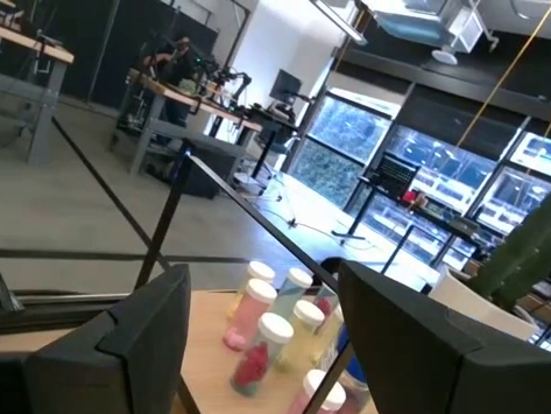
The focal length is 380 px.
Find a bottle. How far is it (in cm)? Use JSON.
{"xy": [274, 336], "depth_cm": 27.2}
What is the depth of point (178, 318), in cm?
8.8
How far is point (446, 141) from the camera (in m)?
4.370
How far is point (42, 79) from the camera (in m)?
2.596
